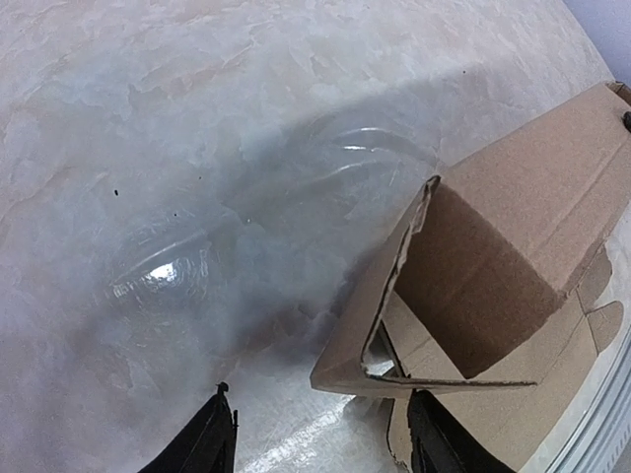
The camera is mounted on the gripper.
As seen by the hand camera, should the hand move up or down to line up on the box @ (523, 216)? up
Estimate how far the box @ (523, 216) sits to the left or right of the gripper tips. right by 5.5 centimetres
How far should the end effector advance along its axis to be level with the box @ (523, 216)? approx. 1.5 centimetres
